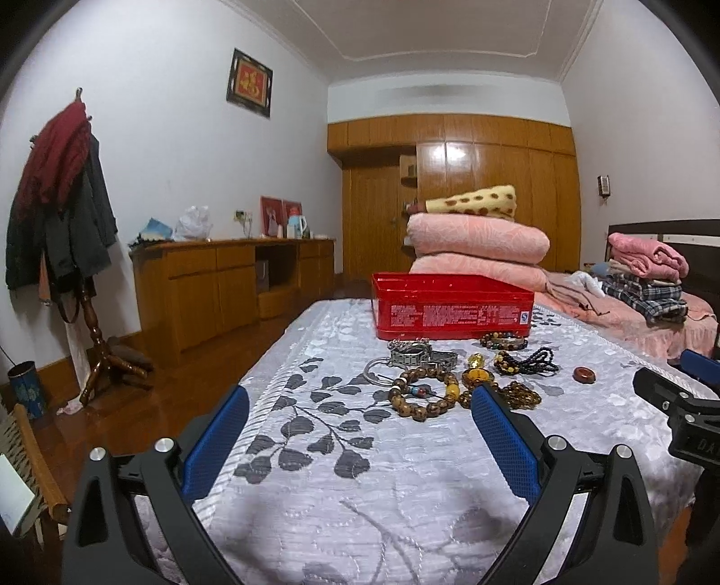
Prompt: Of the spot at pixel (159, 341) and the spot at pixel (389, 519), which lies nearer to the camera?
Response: spot at pixel (389, 519)

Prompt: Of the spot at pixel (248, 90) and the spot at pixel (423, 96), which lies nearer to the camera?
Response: spot at pixel (248, 90)

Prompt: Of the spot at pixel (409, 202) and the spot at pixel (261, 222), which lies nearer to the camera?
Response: spot at pixel (261, 222)

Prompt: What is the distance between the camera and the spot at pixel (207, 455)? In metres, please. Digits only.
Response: 0.07

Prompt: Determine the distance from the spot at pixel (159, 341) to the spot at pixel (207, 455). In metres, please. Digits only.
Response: 1.77

